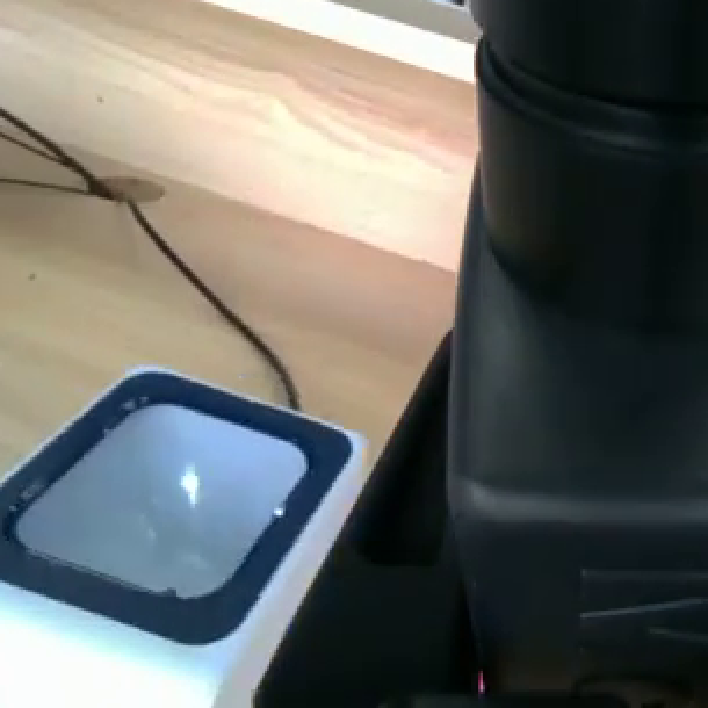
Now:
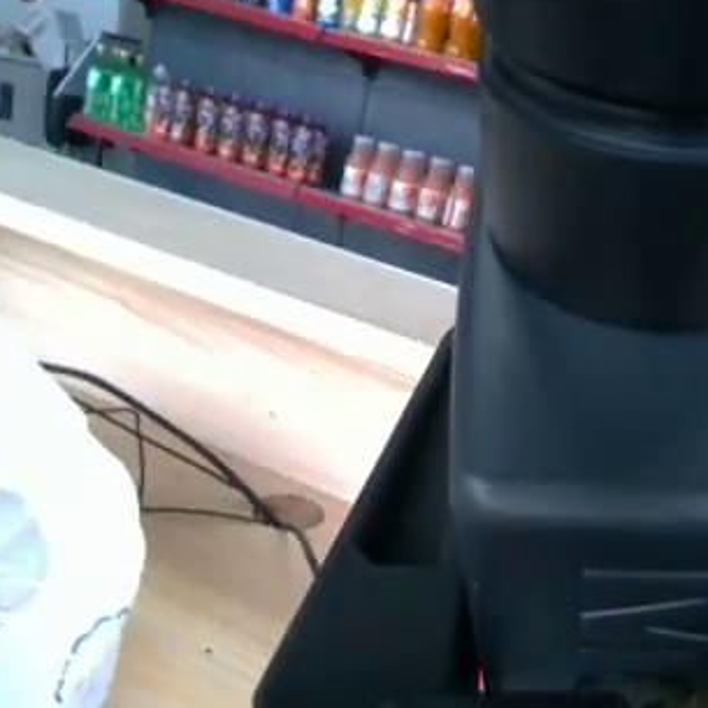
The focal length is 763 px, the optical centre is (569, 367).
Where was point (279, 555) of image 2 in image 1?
[114, 220]
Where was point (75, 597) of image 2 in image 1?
out of view
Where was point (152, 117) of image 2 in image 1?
out of view
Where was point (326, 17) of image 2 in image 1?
out of view
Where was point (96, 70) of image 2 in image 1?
out of view
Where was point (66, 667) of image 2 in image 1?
out of view
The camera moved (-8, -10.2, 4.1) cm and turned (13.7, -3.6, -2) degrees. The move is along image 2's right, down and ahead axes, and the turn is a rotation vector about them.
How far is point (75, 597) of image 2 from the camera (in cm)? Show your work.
Match in image 1: out of view, so can't triangulate
Depth ~ 28.9 cm
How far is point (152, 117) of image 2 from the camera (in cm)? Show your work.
Match in image 1: out of view, so can't triangulate
Depth ~ 179.6 cm
